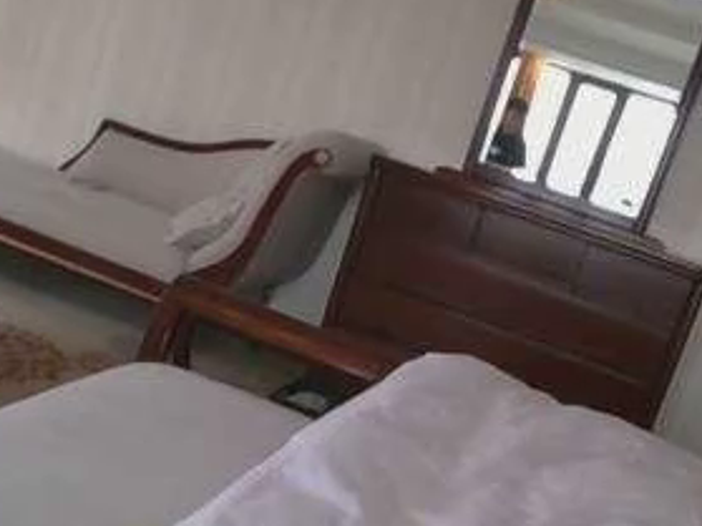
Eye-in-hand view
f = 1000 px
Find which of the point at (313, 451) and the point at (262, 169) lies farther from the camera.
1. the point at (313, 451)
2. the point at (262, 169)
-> 2.
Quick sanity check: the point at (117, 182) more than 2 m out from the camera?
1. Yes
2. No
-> 1.
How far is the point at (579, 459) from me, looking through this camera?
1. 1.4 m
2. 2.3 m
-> 1.
